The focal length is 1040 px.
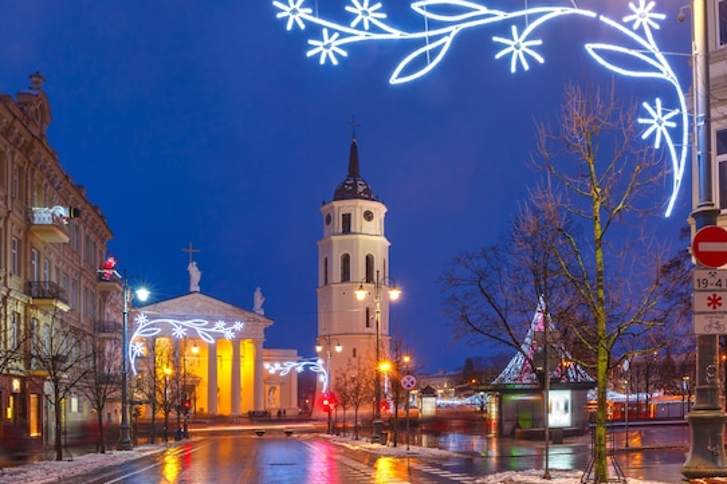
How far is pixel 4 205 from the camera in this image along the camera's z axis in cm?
4208

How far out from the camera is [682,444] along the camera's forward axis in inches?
1443

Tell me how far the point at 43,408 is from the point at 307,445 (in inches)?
510

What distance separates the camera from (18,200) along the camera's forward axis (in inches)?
1760

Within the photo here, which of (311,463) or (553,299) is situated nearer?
(311,463)

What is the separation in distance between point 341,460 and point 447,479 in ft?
35.2

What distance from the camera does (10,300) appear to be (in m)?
42.2

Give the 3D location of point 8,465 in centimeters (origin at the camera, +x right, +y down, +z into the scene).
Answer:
(-1108, 700, 3229)

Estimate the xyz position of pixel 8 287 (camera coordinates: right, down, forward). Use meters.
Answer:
(-14.32, 1.84, 41.76)

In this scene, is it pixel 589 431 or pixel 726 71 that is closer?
pixel 726 71

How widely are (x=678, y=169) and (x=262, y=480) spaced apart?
466 inches

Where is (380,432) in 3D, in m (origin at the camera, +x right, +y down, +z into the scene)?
(0.82, 9.36, 50.97)

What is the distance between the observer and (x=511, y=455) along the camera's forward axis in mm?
33730

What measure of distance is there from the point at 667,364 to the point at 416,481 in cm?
4844

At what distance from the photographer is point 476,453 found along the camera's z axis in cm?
3535

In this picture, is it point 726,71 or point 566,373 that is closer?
point 726,71

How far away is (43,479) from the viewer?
85.8ft

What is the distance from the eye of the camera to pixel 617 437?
4430cm

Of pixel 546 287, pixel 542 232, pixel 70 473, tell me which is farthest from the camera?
pixel 546 287

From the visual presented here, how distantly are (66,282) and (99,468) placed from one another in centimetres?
2508

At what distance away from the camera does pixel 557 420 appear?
4329 cm

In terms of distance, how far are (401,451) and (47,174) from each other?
2300cm

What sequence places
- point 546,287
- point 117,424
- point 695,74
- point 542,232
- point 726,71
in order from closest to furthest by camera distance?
1. point 695,74
2. point 726,71
3. point 542,232
4. point 546,287
5. point 117,424
